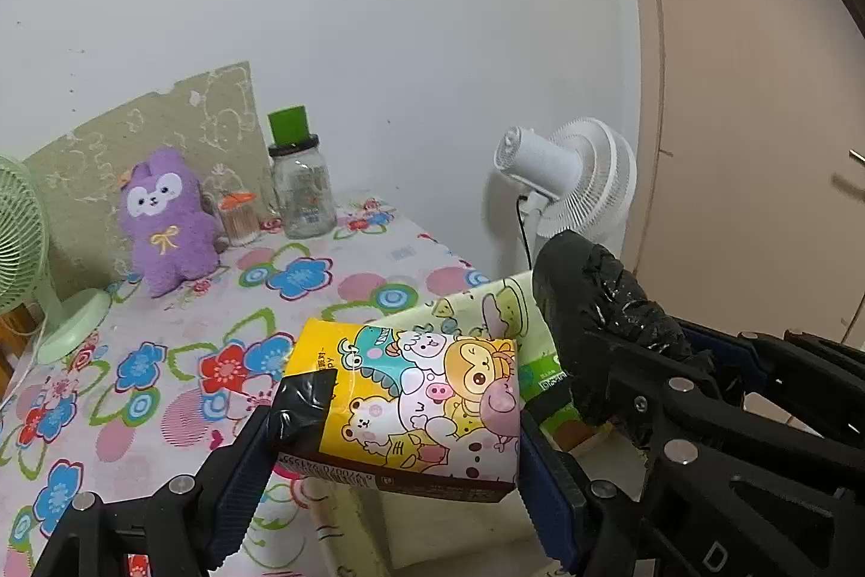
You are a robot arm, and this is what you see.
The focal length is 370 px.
Looking at the yellow cartoon-print tissue pack and the purple plush, the camera sits closer to the yellow cartoon-print tissue pack.
Between the yellow cartoon-print tissue pack at [417, 413] and the purple plush at [164, 218], the distance is 19.1 inches.
The yellow cartoon-print tissue pack is roughly 1.9 inches across.
The white fan at [580, 172] has a depth from the camera of 23.5 inches.
